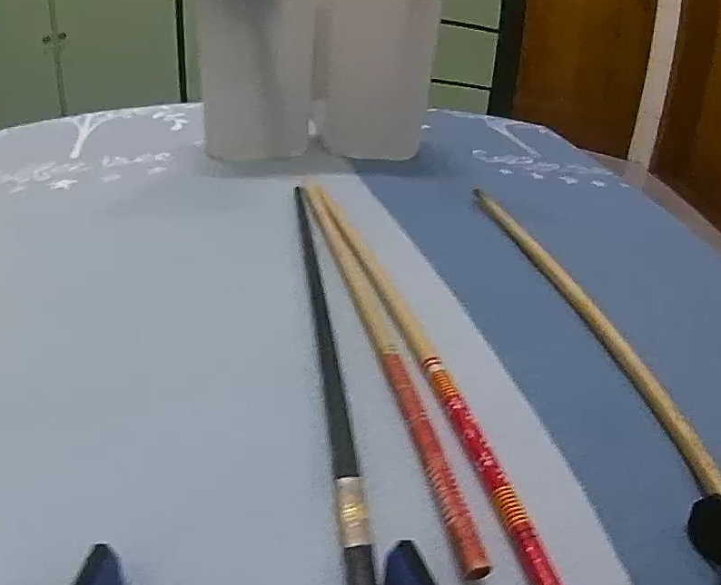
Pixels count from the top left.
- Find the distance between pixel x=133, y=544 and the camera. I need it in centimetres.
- 11.4 cm
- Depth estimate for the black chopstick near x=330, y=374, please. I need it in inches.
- 6.6 in
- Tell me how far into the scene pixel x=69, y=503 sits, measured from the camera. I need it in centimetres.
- 12.0 cm
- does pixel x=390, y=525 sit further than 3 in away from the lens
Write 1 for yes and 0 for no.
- 1
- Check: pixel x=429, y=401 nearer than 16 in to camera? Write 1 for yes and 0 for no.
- 1
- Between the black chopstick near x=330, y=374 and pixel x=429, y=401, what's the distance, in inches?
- 1.3 in
